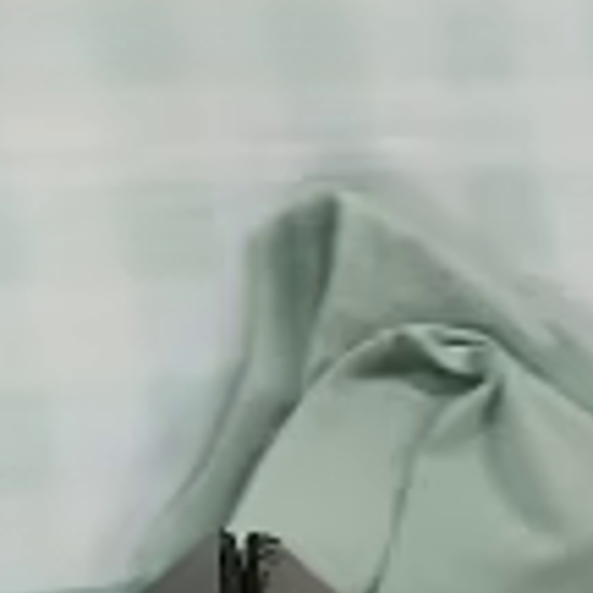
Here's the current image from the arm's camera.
Of the spot at pixel x=79, y=447 and the spot at pixel x=496, y=74, the one nearer the lens is the spot at pixel x=79, y=447.
In camera coordinates, the spot at pixel x=46, y=392 has a depth of 49.2 centimeters.
Out of the spot at pixel x=13, y=140 and the spot at pixel x=584, y=13, the one further from the camera is the spot at pixel x=584, y=13.
The distance between the lens and the spot at pixel x=326, y=101 is 55.4 centimeters.
From the spot at pixel x=584, y=13 to the spot at pixel x=326, y=101 it is 13.7 centimeters.
